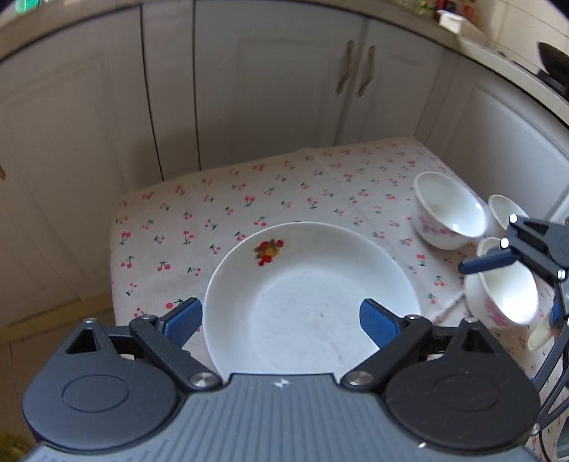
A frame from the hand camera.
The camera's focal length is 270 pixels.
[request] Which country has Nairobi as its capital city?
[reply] Kenya
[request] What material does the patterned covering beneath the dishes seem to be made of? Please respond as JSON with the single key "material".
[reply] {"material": "fabric"}
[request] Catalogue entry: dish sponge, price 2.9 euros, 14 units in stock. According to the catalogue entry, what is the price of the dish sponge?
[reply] 2.9 euros
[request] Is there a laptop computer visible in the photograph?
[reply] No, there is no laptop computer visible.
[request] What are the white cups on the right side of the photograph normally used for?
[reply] Holding drinks
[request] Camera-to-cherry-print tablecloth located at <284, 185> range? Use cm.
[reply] 33.7 centimetres from the camera.
